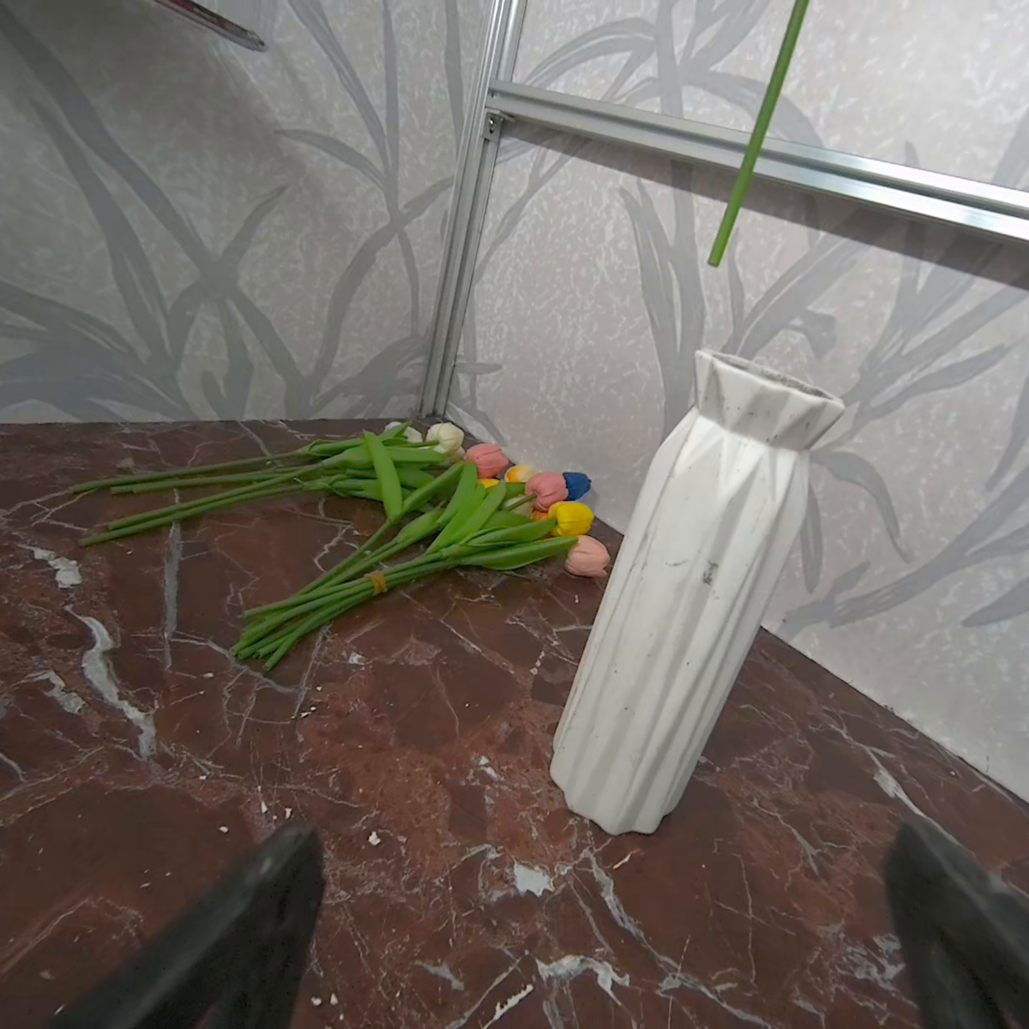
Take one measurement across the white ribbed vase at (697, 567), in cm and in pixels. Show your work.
Physical span ≈ 24.0 cm
Edge pixels: (599, 824), (772, 372)
Span in the image = √((772 − 599)² + (824 − 372)²) = 484 px
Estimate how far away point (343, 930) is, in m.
0.242
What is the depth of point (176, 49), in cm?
52.5
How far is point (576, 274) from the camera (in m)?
0.726
